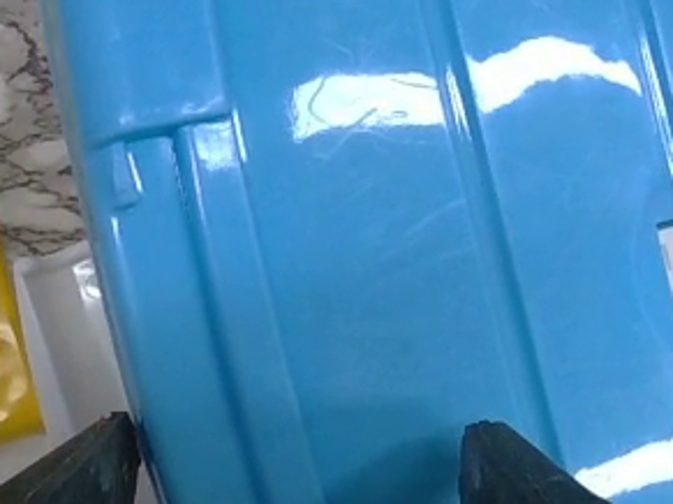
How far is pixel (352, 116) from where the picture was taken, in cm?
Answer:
15.5 centimeters
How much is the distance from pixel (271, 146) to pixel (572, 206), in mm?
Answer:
56 millimeters
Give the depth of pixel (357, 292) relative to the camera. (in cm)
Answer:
15.1 centimeters
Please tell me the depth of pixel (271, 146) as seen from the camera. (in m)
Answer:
0.150 meters
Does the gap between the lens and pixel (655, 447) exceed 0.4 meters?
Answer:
No
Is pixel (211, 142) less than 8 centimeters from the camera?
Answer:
No
